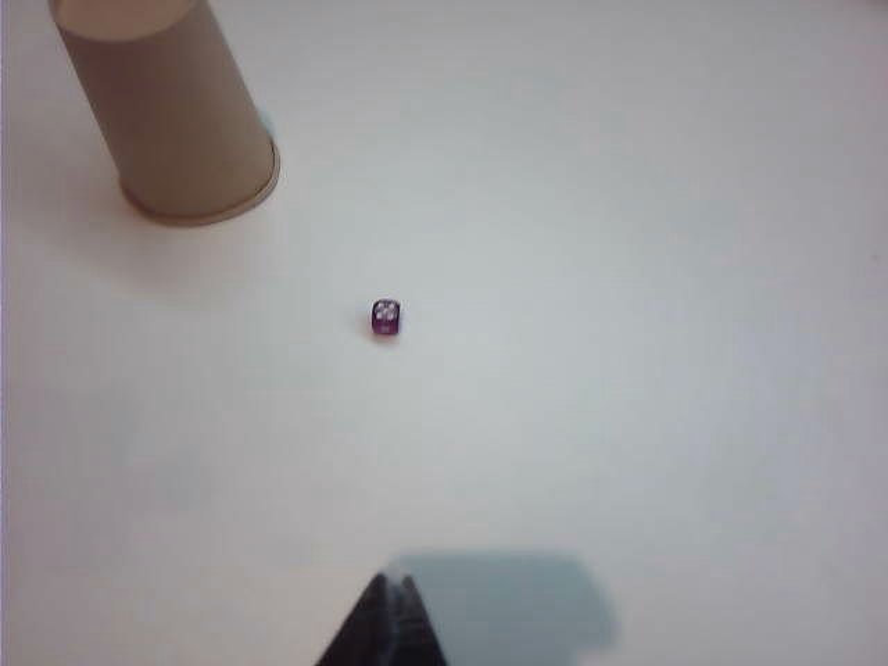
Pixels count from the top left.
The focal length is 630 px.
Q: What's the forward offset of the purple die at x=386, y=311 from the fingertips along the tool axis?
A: Roughly 17.6 centimeters ahead of the tips.
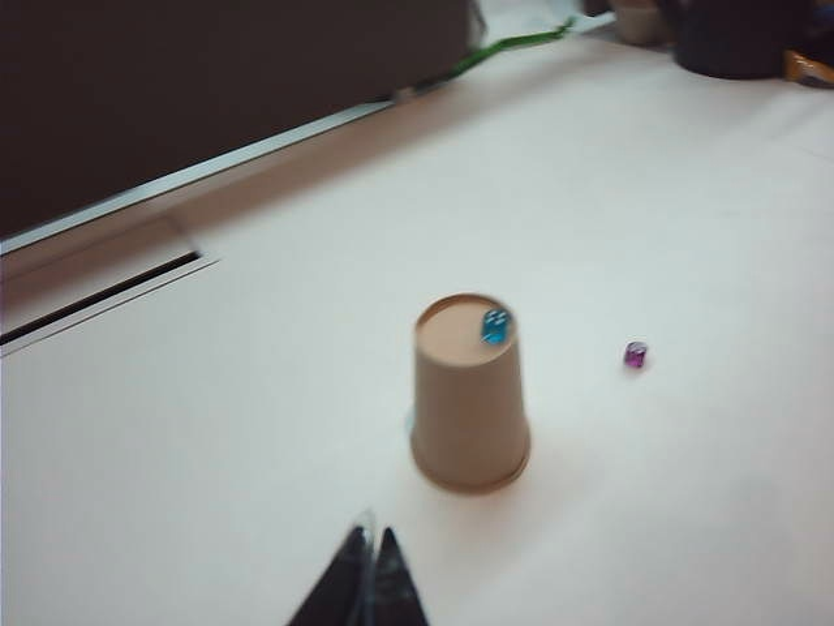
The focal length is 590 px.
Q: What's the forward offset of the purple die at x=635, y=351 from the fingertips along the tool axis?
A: Roughly 26.0 centimeters ahead of the tips.
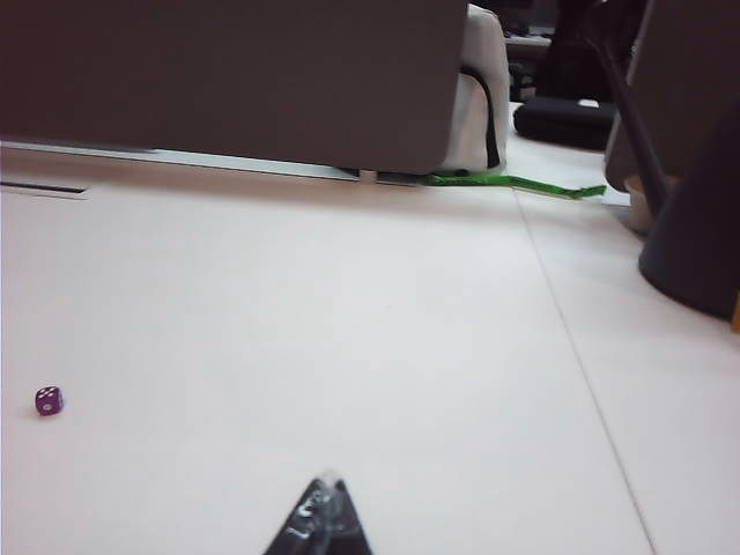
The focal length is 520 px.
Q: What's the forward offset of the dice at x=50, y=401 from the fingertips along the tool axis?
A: Roughly 15.8 centimeters ahead of the tips.
